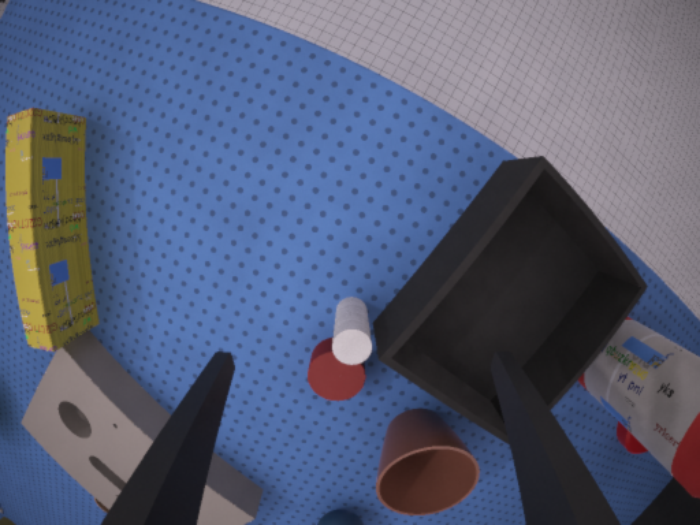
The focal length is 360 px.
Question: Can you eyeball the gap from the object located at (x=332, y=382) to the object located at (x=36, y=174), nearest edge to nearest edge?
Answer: 17.2 cm

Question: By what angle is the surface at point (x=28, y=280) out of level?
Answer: 0°

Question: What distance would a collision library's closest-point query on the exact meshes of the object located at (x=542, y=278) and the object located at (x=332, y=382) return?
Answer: 1.8 cm

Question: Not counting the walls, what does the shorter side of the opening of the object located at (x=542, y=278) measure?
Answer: 10.6 cm

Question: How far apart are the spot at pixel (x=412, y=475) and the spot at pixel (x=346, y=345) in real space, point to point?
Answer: 13.9 cm

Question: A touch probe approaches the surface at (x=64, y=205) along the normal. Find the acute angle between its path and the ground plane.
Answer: 0°

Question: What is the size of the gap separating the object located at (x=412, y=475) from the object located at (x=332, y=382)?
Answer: 4.0 cm

